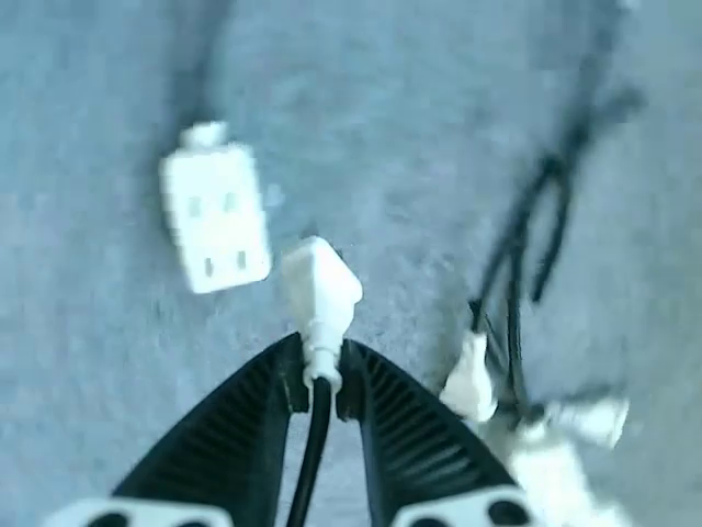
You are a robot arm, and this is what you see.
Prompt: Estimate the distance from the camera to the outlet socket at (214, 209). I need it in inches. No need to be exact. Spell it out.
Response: Seven inches.

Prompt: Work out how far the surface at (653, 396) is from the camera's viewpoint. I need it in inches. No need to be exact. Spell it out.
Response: Ten inches.

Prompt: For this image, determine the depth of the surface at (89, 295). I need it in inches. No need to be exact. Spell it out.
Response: Eight inches.

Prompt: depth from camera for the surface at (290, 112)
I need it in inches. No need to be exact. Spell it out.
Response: Seven inches.

